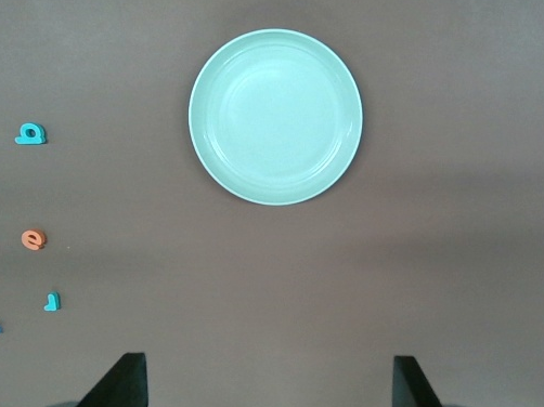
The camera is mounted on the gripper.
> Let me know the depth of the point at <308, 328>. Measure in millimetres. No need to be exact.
577mm
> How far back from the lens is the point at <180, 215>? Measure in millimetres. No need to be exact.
545mm
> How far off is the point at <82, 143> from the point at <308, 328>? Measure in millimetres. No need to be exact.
377mm
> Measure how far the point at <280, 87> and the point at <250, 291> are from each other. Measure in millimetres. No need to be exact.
268mm
